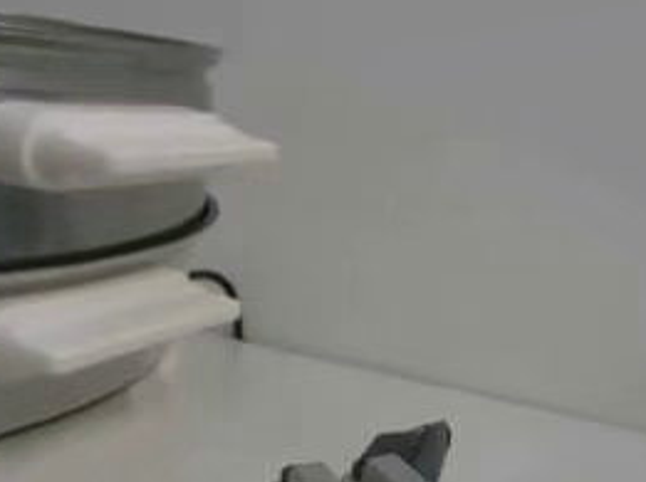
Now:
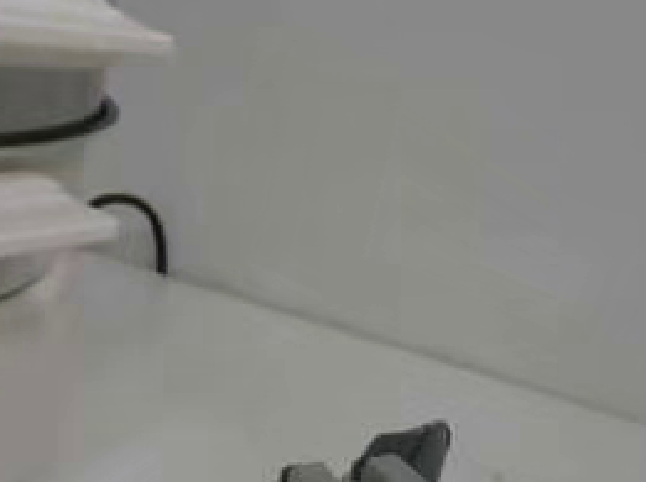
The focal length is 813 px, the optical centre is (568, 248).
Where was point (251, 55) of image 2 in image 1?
[308, 134]
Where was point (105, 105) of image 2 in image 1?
[207, 202]
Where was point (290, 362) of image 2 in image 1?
[366, 412]
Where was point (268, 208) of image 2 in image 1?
[332, 272]
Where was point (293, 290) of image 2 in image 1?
[360, 345]
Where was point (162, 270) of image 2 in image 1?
[238, 336]
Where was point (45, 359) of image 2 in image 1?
[173, 426]
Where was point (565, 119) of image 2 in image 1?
[600, 169]
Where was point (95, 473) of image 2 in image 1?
out of view
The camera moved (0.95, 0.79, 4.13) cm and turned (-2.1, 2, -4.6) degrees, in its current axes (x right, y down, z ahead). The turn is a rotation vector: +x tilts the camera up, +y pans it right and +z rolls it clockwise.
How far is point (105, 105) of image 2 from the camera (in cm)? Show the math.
Match in image 1: (207, 202)
Lens distortion: small
Corrected for the turn = (207, 202) rotated by (2.1, -2, 4.6) degrees = (177, 140)
Parallax in x = 177 − 105 = 72 px
Pixels from centre = 177 − 568 = -391 px
Depth = (focal length × move right − pixels from centre × move ahead) / parallax = (813 × 0.95 − (-391) × 4.13) / 72 = (772.35 − (-1614.83)) / 72 = 2387.18 / 72 = 33.2 cm
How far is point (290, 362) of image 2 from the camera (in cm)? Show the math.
Match in image 1: (366, 412)
Lens distortion: small
Corrected for the turn = (366, 412) rotated by (2.1, -2, 4.6) degrees = (326, 365)
Parallax in x = 326 − 290 = 36 px
Pixels from centre = 326 − 568 = -242 px
Depth = (focal length × move right − pixels from centre × move ahead) / parallax = (813 × 0.95 − (-242) × 4.13) / 36 = (772.35 − (-999.46)) / 36 = 1771.81 / 36 = 49.2 cm
